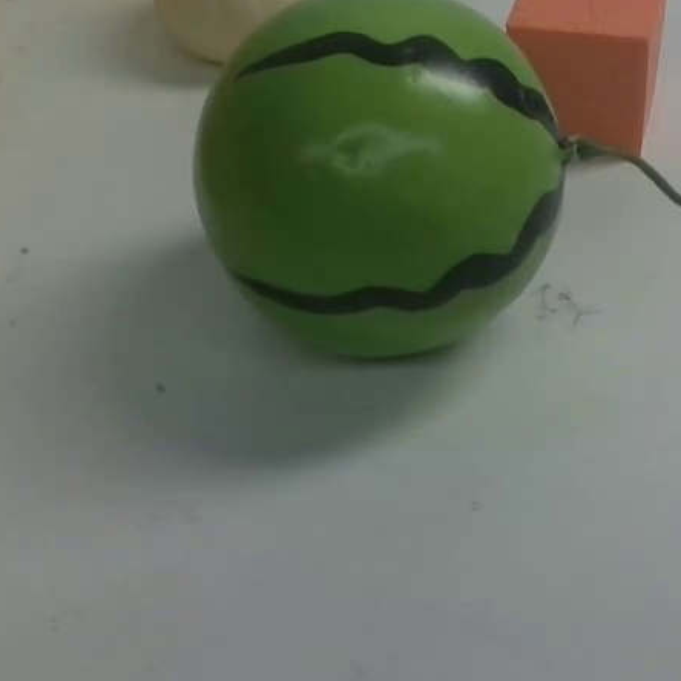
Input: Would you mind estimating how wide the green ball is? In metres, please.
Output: 0.069 metres
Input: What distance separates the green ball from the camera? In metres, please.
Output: 0.247 metres
